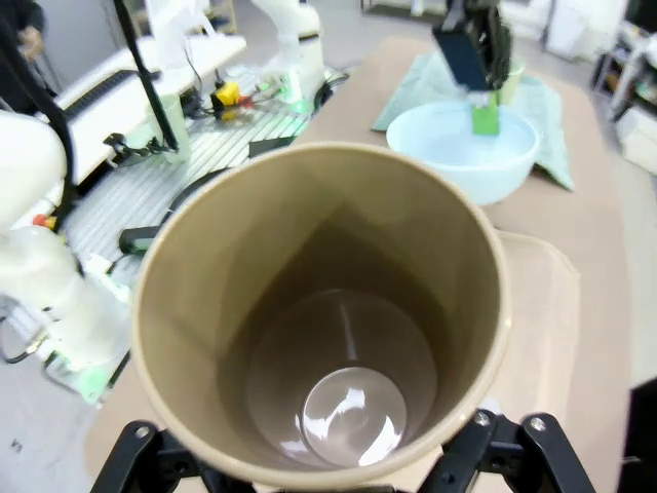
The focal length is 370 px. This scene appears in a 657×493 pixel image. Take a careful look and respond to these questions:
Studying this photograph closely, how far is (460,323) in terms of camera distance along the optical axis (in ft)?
0.372

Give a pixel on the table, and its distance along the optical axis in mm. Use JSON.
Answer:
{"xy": [595, 205], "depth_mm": 530}

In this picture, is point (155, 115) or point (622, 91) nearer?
point (155, 115)

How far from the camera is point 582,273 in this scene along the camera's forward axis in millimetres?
450

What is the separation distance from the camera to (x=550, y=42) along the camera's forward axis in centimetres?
296.7

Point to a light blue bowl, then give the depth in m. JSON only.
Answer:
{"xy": [464, 149], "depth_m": 0.285}

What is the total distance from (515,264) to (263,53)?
9.871 ft

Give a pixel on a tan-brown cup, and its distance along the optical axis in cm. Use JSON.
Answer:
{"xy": [321, 339], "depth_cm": 15.9}

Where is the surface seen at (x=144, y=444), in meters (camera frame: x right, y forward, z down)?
(-0.051, 0.082, 0.051)

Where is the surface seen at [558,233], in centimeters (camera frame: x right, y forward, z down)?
(34.3, 49.4, -3.3)

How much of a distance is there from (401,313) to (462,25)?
7.62 inches

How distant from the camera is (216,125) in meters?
0.924

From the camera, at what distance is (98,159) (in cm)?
80.4

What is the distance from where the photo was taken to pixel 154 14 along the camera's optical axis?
75.3 cm

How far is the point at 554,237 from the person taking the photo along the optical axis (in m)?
0.489

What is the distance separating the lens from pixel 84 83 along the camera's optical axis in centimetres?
107.2

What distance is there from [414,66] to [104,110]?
90.8cm

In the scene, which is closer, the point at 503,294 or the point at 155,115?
the point at 503,294

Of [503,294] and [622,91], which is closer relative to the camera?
[503,294]

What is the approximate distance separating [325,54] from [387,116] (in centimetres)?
245.8
